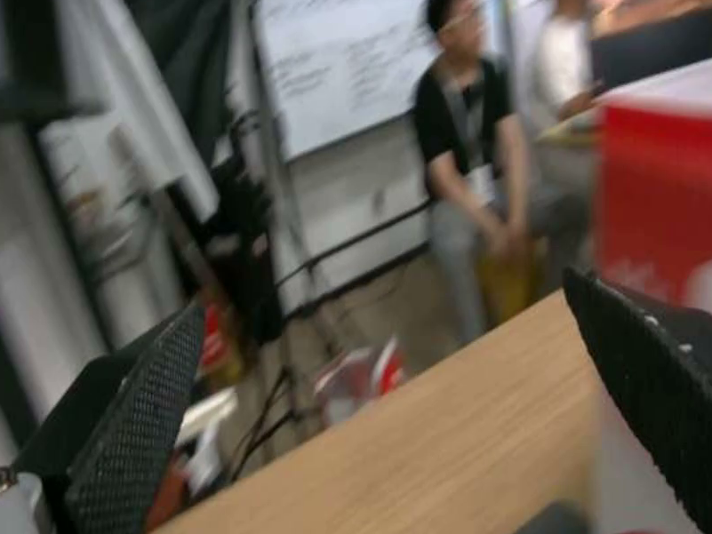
1. From the camera's viewpoint, is the spot at (616, 186) closer in than the spot at (11, 364)? (yes/no)
Yes
2. Give the depth of the spot at (669, 316) relative to the camera. (Unit: feet)
0.3 ft
3. What distance separates the spot at (405, 182) from the camera in feet?
8.5 ft
4. Which sits closer to the camera, the spot at (508, 192) or the spot at (428, 310), in this frame?
The spot at (508, 192)
5. dist the spot at (508, 192) to the spot at (616, 186) in feet?
4.7 ft
6. The spot at (504, 273) is how far from the camera in feet?
5.3 ft
